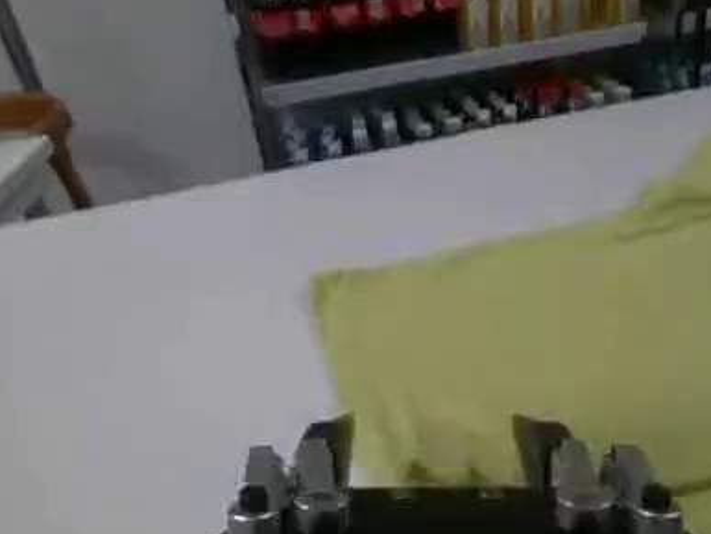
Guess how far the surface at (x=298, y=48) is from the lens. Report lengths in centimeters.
132.4 cm
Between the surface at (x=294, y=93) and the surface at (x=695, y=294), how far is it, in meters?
1.106 m
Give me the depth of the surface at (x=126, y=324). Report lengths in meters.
0.447 m
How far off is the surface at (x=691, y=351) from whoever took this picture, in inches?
12.5 in
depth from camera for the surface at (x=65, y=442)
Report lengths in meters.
0.347 m
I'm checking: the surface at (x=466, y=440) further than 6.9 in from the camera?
yes
